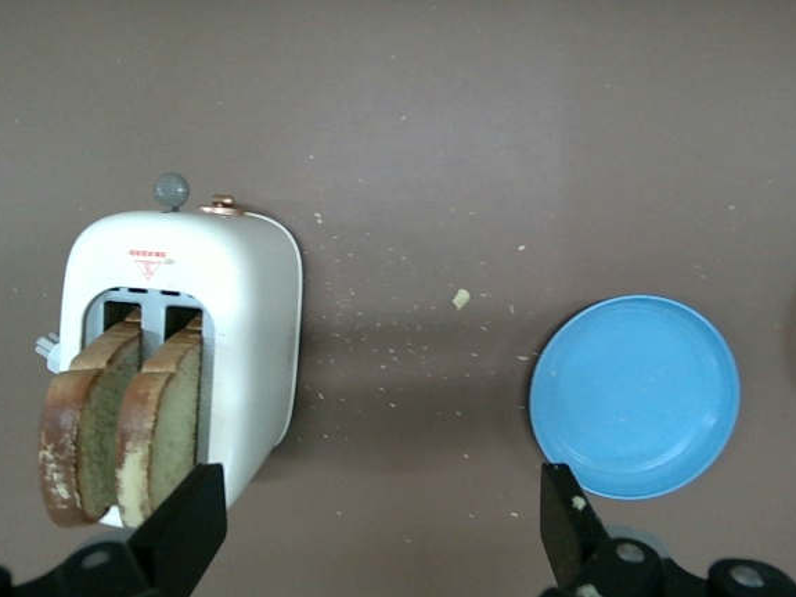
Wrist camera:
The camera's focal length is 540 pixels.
> In a horizontally flipped copy of this photo, is the white toaster located at (224, 262) to the left or right of the slice located at (83, 401)?
left
> From the camera's view, does putting your hand on the left side of the slice located at (83, 401) and pushing move the slice located at (83, 401) toward the white toaster located at (224, 262)?
yes
